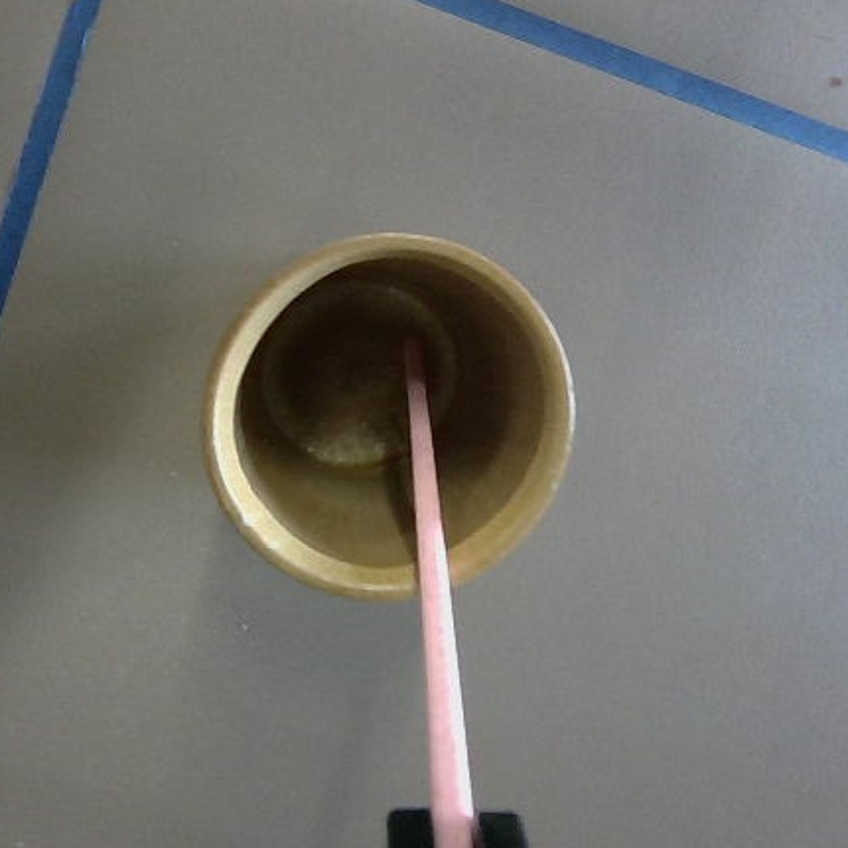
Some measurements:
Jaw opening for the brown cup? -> Around 8.9 cm across.
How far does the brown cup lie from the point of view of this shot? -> Its depth is about 30.0 cm.
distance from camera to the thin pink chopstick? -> Around 15.8 cm.
